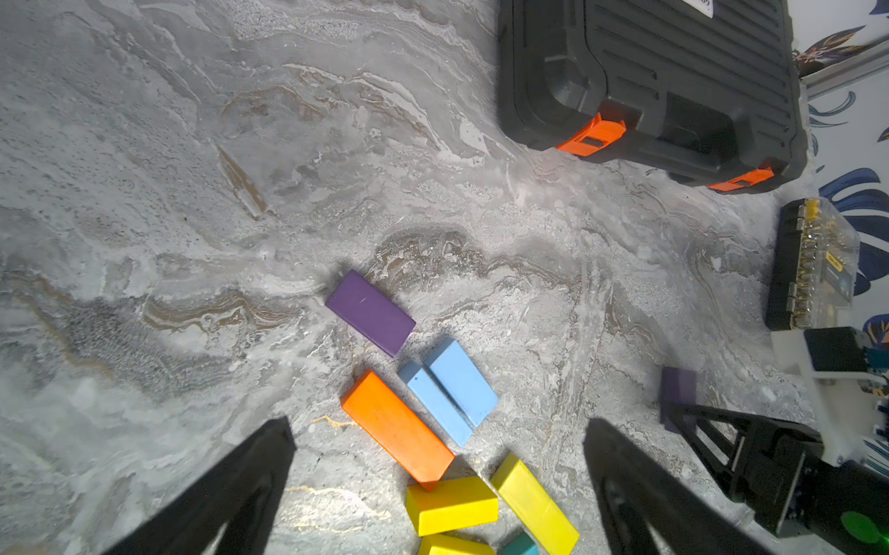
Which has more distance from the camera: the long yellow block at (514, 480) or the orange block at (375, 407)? The long yellow block.
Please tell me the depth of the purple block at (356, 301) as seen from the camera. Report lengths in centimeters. 21.4 cm.
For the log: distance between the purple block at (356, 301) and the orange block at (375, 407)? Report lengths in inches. 2.7 in.
